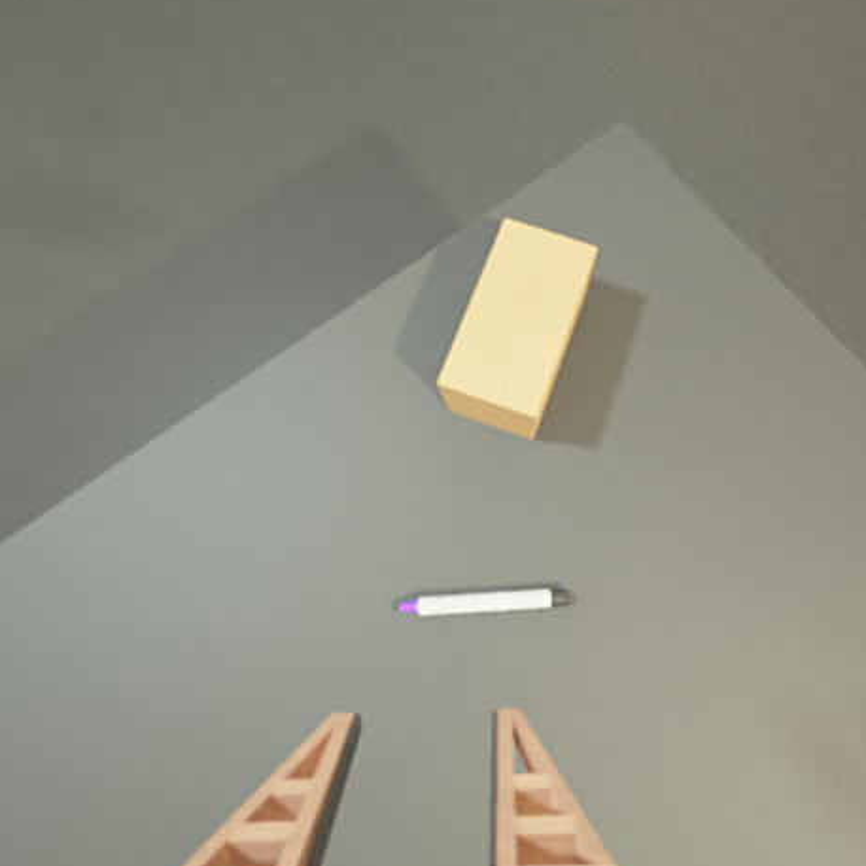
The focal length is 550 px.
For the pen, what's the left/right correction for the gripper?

5 mm to the right.

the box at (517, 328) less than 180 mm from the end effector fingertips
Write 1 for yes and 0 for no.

0

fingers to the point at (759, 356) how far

Roughly 380 mm.

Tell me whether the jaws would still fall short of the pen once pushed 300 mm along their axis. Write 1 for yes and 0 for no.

0

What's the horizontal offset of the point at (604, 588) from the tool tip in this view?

That's 85 mm to the right.

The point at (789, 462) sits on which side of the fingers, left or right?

I'm going with right.

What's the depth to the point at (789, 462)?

I'd estimate 397 mm.

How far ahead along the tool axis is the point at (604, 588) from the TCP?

Looks like 234 mm.

